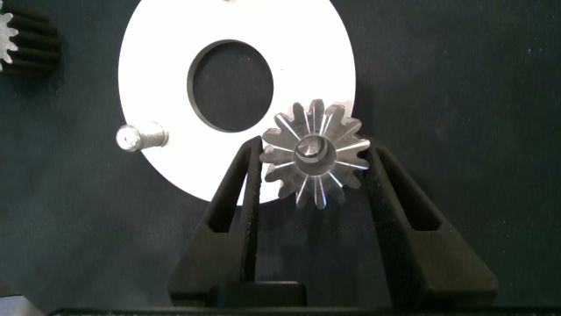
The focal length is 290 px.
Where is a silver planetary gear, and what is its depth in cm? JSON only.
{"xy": [312, 149], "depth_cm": 11.0}
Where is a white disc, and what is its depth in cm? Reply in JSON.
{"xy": [293, 29], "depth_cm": 14.8}
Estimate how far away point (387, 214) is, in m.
0.089
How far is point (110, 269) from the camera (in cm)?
20.3
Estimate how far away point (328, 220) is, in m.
0.172
